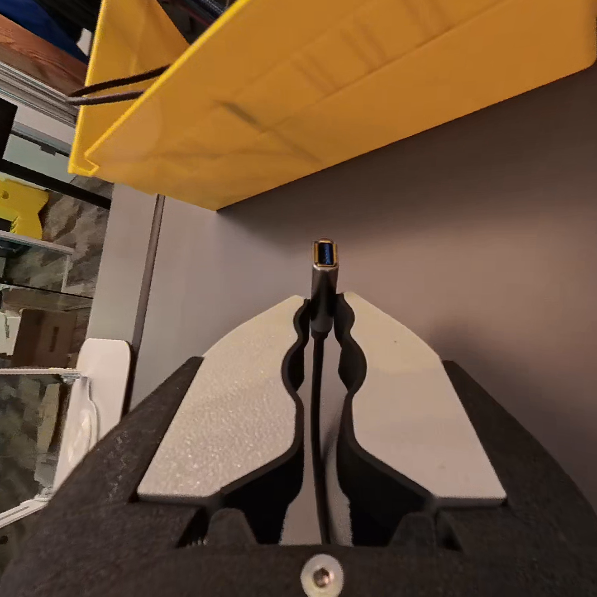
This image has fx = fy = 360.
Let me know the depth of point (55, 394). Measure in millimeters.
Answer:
The camera is 2971 millimeters from point (55, 394).
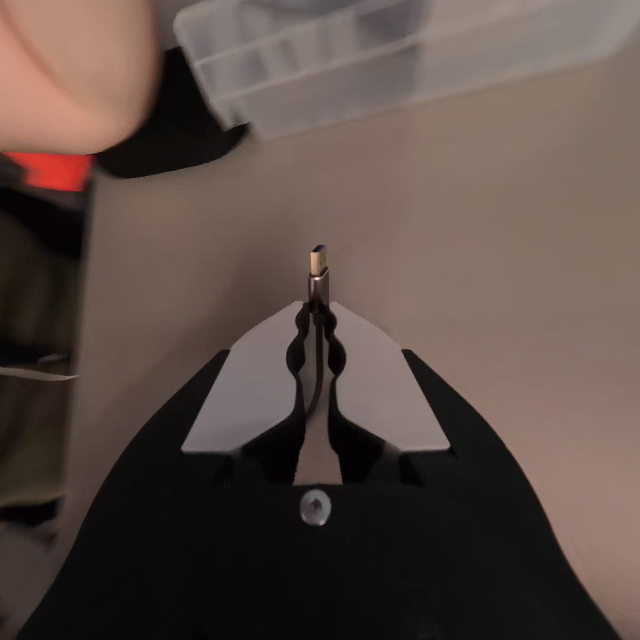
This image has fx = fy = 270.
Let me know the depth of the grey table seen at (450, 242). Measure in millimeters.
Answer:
The camera is 189 millimeters from the grey table seen at (450, 242).
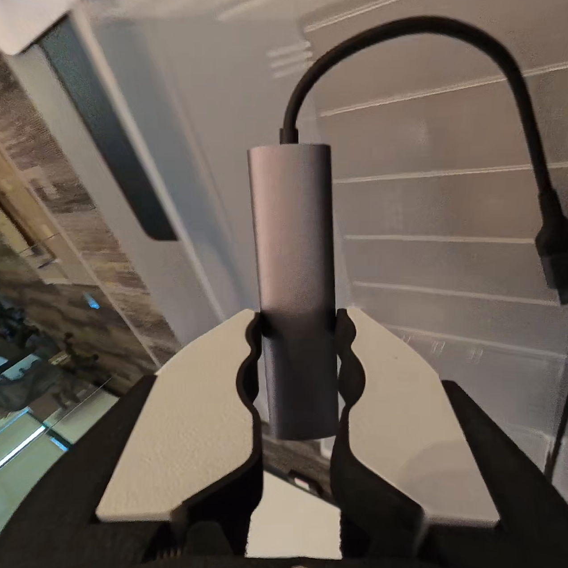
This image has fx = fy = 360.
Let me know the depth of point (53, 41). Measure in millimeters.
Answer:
The camera is 303 millimeters from point (53, 41).
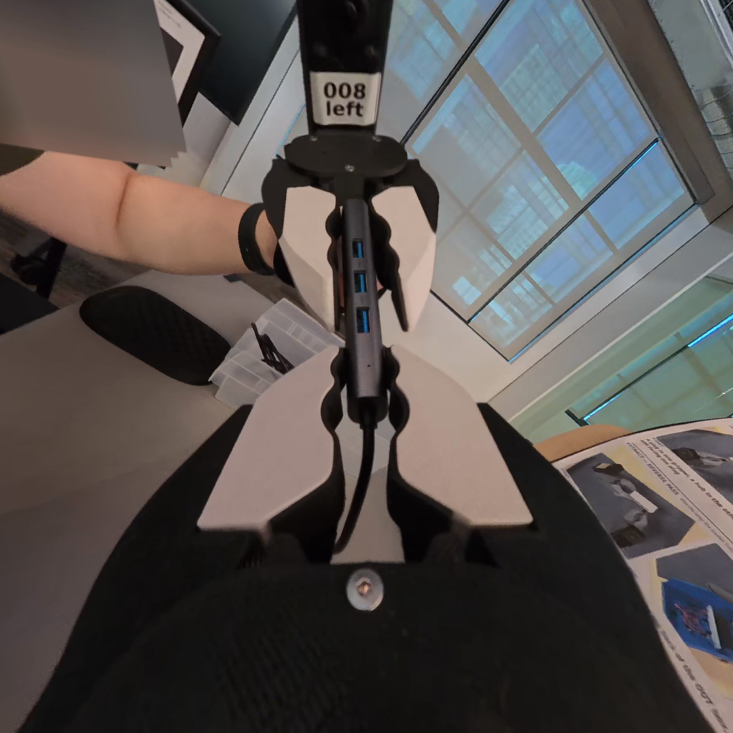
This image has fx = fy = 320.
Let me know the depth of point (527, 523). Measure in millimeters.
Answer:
The camera is 63 millimeters from point (527, 523).
